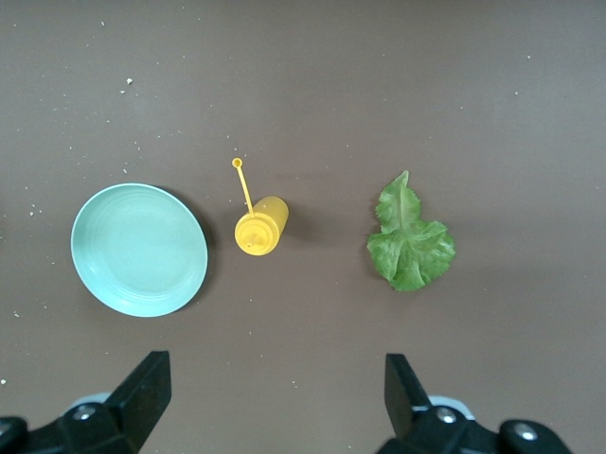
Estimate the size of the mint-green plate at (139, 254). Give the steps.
Physical size ≈ 19.6 cm
Edges: (71, 250), (206, 250)
Apparent size = 206 − 71 = 135 px
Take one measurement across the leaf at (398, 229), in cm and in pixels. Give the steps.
Physical size ≈ 14.2 cm
Edges: (379, 201), (433, 279)
Apparent size = √((433 − 379)² + (279 − 201)²) = 95 px
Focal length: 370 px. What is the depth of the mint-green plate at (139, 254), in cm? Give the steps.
Depth = focal length × physical size / apparent size = 370 × 19.6 / 135 = 53.7 cm
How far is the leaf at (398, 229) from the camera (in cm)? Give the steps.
Depth = focal length × physical size / apparent size = 370 × 14.2 / 95 = 55.3 cm
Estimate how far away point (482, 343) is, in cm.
56.1
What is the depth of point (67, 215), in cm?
53.9
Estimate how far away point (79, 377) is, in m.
0.596
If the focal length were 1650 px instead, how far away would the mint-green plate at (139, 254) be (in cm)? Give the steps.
Depth = focal length × physical size / apparent size = 1650 × 19.6 / 135 = 239.6 cm
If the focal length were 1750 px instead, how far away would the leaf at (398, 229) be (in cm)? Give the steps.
Depth = focal length × physical size / apparent size = 1750 × 14.2 / 95 = 261.6 cm
